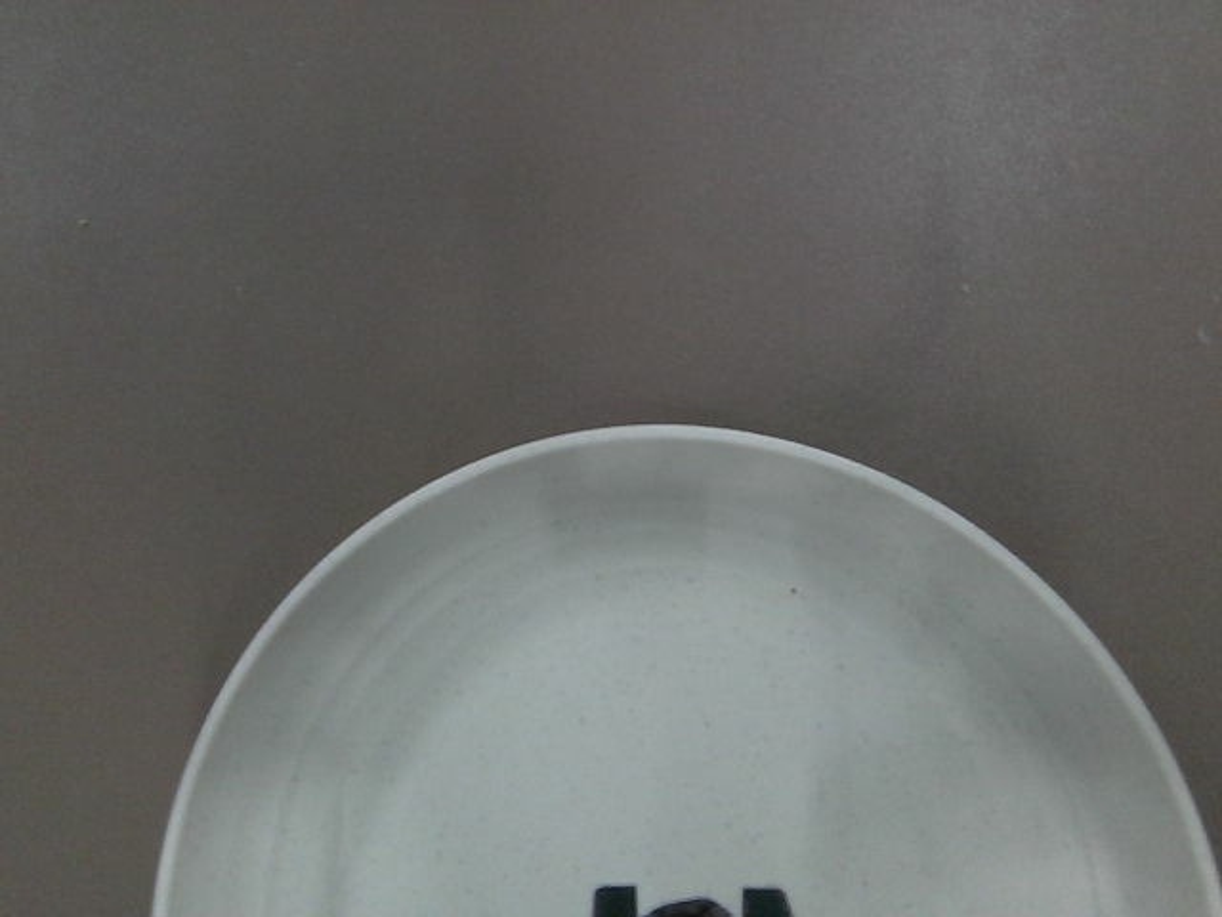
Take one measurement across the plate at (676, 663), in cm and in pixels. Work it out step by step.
Real span ≈ 18.6 cm
Edge pixels: (235, 671), (1119, 671)
Span in pixels = 1119 - 235 = 884 px
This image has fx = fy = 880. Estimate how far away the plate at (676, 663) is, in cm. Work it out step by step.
Distance = focal length · real span / span in pixels = 880 · 18.6 / 884 = 18.5 cm
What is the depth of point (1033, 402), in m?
0.204
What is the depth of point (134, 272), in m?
0.243
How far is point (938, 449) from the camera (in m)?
0.205
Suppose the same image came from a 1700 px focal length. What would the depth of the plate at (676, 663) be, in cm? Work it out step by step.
Distance = focal length · real span / span in pixels = 1700 · 18.6 / 884 = 35.8 cm
